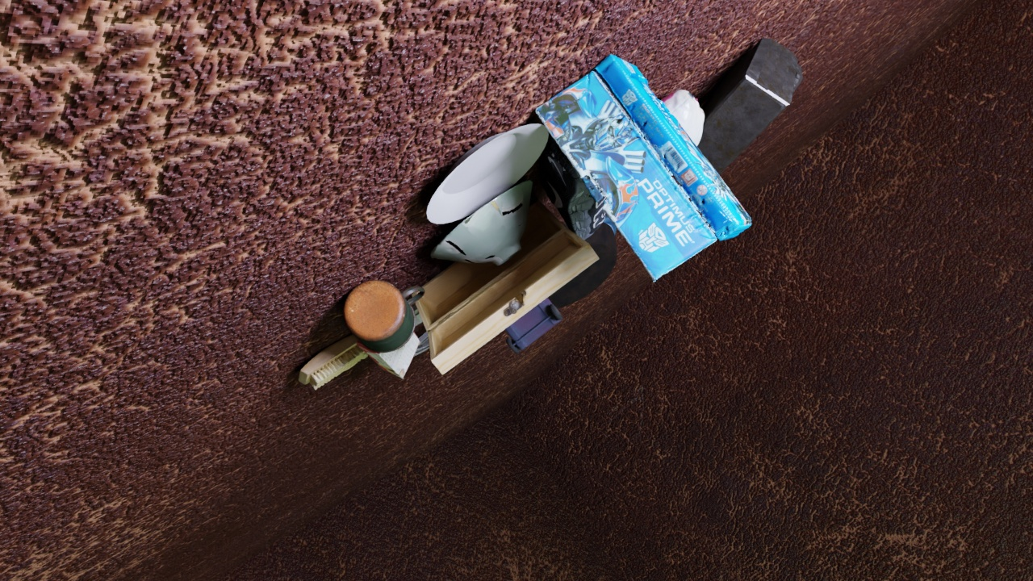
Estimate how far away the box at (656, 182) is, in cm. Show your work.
Edges: (579, 80), (703, 249)
Real size across the line of sight ≈ 23.5 cm
Size in pixels = √((703 − 579)² + (249 − 80)²) = 210 px
Focal length ≈ 740 px
Distance = focal length × real size ÷ size in pixels = 740 × 23.5 ÷ 210 = 82.8 cm
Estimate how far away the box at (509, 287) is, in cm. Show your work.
Edges: (430, 362), (590, 245)
Real size across the line of sight ≈ 27.8 cm
Size in pixels = √((590 − 430)² + (362 − 245)²) = 198 px
Distance = focal length × real size ÷ size in pixels = 740 × 27.8 ÷ 198 = 103.9 cm
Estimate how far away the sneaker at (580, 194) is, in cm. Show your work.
Edges: (548, 141), (615, 234)
Real size across the line of sight ≈ 15.9 cm
Size in pixels = √((615 − 548)² + (234 − 141)²) = 115 px
Distance = focal length × real size ÷ size in pixels = 740 × 15.9 ÷ 115 = 102.3 cm
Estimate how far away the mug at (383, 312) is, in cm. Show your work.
Edges: (379, 280), (379, 353)
Real size across the line of sight ≈ 9.6 cm
Size in pixels = 353 − 280 = 73 px
Distance = focal length × real size ÷ size in pixels = 740 × 9.6 ÷ 73 = 97.3 cm
